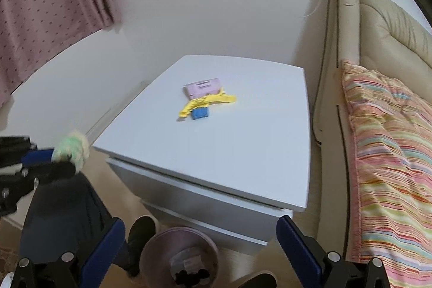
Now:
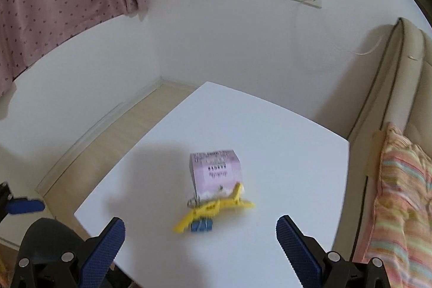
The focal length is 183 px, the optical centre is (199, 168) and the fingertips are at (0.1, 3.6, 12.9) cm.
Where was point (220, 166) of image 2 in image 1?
[204, 82]
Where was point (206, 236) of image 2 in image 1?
[203, 120]
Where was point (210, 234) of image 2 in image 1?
[206, 119]
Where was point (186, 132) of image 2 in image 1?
[177, 79]
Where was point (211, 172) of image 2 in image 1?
[199, 86]
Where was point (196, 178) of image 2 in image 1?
[189, 91]
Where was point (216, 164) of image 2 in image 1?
[202, 82]
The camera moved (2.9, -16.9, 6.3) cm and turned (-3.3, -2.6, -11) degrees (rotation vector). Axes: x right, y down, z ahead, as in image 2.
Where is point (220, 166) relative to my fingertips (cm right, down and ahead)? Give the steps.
Same point in image 1: (204, 82)
Lens distortion: too large to triangulate
Depth ≈ 24.0 cm
Right of the camera = (x - centre x) * depth / focal length = (220 - 199) * 24.0 / 183 = 2.8 cm
Down from the camera = (y - centre y) * depth / focal length = (166 - 168) * 24.0 / 183 = -0.3 cm
Offset = (right, down, depth) - fingertips = (2.8, -0.3, 24.0) - (0.1, 3.6, 12.9) = (2.7, -3.9, 11.1) cm
Between the fingers? no
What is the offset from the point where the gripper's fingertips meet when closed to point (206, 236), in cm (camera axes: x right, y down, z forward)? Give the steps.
Same point in image 1: (203, 120)
Lens distortion: small
With the camera's turn undone = (203, 120) rotated by (3.3, 2.6, 11) degrees = (222, 111)
Shift in y = 111 - 236 = -125 px
Pixels from centre = 111 - 168 = -57 px
Depth = (focal length * move down - pixels from centre * move ahead) / shift = (183 * (-16.9) - (-57) * 6.3) / (-125) = (-3092.7 - (-359.1)) / (-125) = -2733.6 / (-125) = 21.9 cm
Right of the camera ≈ 0.9 cm
Down from the camera ≈ 8.6 cm
Offset = (right, down, depth) - fingertips = (0.9, 8.6, 21.9) - (0.1, 3.6, 12.9) = (0.8, 5.0, 9.0) cm
Between the fingers? no
